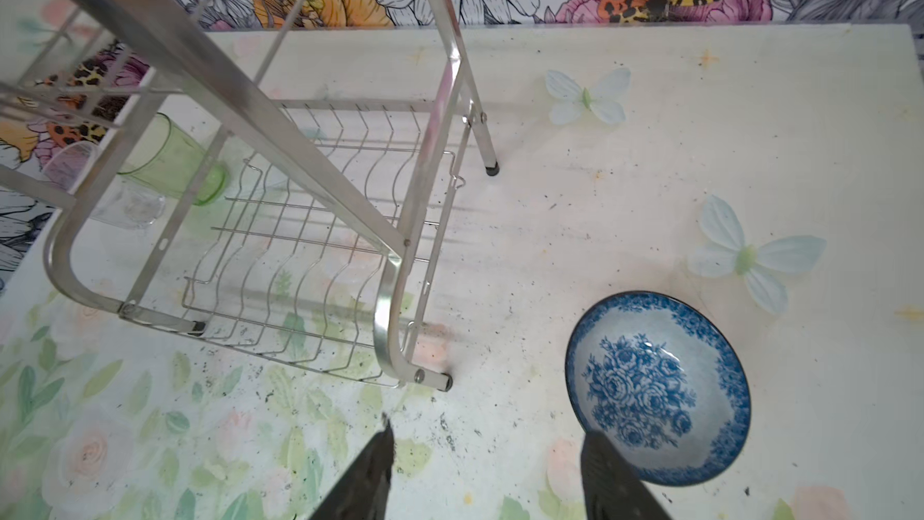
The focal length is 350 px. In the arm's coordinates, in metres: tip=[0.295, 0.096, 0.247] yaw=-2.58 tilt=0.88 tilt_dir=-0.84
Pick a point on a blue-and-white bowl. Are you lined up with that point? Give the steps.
Blue-and-white bowl: at (657, 385)
Where the gripper would land if lowered straight down: (535, 420)
Error right in the image ≈ 0.099 m
Error up in the image ≈ 0.024 m
Image right, in the arm's axes = (cos(yaw), sin(yaw)) = (cos(-2.58), sin(-2.58)) = (-0.846, -0.533)
Image up, in the arm's axes = (-sin(yaw), cos(yaw)) = (0.533, -0.846)
Move = error right * image right + error up * image up = 0.099 * (-0.846, -0.533) + 0.024 * (0.533, -0.846) = (-0.071, -0.073) m
Target = tip + move = (0.295, 0.096) + (-0.071, -0.073) = (0.224, 0.023) m
Length of the move = sqrt((-0.071)^2 + (-0.073)^2) = 0.102 m
Lined up (within 0.02 m)? 0.102 >= 0.02, so no
